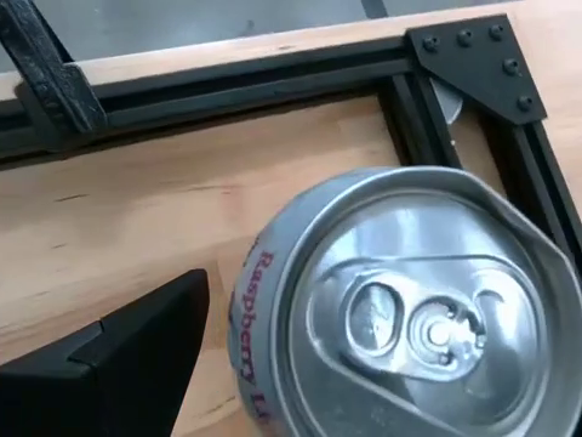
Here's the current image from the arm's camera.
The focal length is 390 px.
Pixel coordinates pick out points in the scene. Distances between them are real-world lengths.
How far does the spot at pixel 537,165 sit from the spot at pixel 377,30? 10.6 centimetres
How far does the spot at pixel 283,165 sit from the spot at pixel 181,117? 5.0 centimetres
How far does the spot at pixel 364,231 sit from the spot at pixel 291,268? 1.3 centimetres
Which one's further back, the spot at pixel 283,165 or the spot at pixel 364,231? the spot at pixel 283,165
